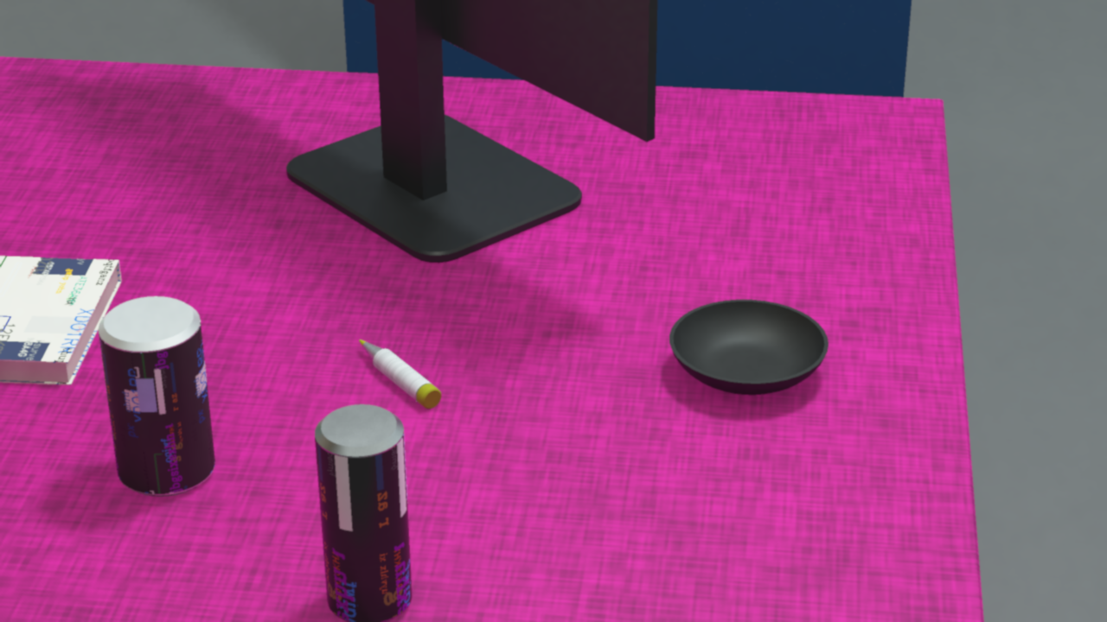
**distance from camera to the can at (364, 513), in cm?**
130

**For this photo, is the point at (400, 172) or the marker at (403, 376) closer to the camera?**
marker at (403, 376)

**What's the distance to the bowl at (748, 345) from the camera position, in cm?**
161

